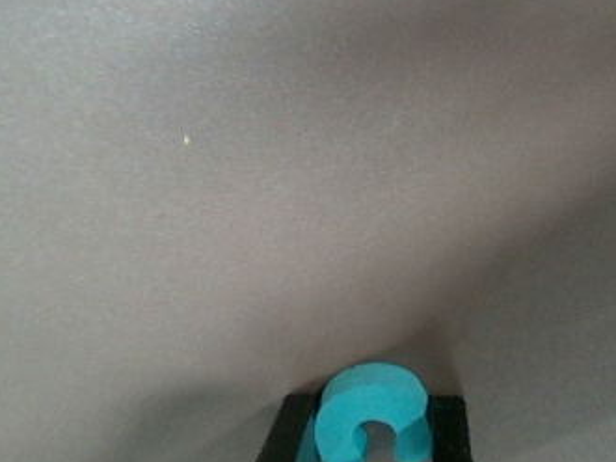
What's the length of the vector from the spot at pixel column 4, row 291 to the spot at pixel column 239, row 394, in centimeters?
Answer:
About 5.3 centimeters.
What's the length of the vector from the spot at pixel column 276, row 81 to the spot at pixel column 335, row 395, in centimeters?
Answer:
About 6.5 centimeters.
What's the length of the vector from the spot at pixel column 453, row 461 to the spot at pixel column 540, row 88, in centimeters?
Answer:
About 7.0 centimeters.
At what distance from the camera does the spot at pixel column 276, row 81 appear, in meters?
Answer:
0.137 meters, roughly.
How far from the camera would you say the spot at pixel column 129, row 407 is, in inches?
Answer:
Depth: 6.6 inches.
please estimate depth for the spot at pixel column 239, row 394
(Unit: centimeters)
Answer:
Approximately 16.2 centimeters.
